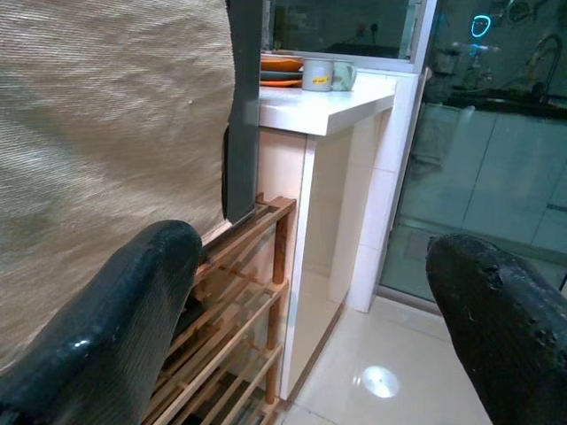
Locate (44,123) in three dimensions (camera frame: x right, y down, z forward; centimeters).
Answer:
(-15.9, -5.6, 23.8)

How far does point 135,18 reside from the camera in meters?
0.276

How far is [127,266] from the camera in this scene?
69mm

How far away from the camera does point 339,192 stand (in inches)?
32.72

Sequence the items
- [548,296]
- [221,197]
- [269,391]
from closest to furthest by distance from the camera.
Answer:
[548,296], [221,197], [269,391]

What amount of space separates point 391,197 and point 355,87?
348 mm

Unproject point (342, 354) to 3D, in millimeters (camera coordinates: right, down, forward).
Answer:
(176, 446, 1088)

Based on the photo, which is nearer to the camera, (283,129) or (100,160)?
(100,160)

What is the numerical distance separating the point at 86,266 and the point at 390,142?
934mm

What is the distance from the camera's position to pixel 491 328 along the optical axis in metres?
0.072

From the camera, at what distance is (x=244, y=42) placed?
0.423 meters

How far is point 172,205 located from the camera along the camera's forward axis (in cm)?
37.1

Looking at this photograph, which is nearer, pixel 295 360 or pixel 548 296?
pixel 548 296

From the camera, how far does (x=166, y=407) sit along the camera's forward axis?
47.2 centimetres

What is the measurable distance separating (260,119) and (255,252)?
255mm

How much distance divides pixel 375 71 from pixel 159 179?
86.6 cm

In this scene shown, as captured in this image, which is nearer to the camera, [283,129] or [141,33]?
[141,33]

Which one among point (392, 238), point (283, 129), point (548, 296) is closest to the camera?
point (548, 296)

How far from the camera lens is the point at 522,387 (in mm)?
64

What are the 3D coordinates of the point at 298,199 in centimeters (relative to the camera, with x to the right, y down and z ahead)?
(2.7, -1.5, 68.9)

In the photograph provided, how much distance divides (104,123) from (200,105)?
4.39 inches

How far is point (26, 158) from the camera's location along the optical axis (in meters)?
0.233

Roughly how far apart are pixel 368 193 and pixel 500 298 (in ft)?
3.530
